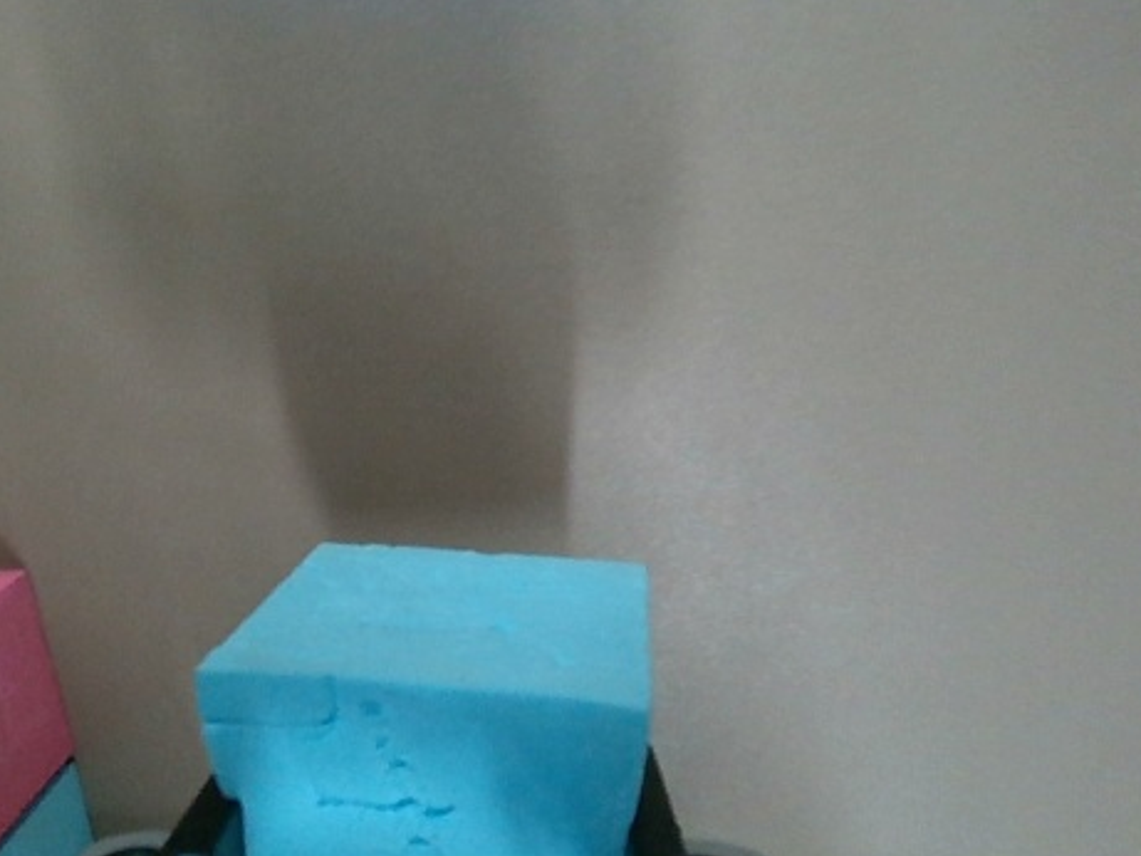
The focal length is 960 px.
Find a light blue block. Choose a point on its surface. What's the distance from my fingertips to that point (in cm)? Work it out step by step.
Where the fingertips would meet: pixel (442, 820), depth: about 16.4 cm
Light blue block: pixel (426, 718), depth: about 12.4 cm
Forward = object depth - fingertip depth = 12.4 - 16.4 = -4.0 cm
Right of the fingertips: about 0.1 cm
Down from the fingertips: about -2.8 cm
Distance = sqrt(forward^2 + right^2 + down^2) = sqrt((-4.0)^2 + 0.1^2 + (-2.8)^2) = 4.9 cm
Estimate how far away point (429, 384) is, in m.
0.248
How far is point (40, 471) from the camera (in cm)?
26.2
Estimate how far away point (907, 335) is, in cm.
23.8
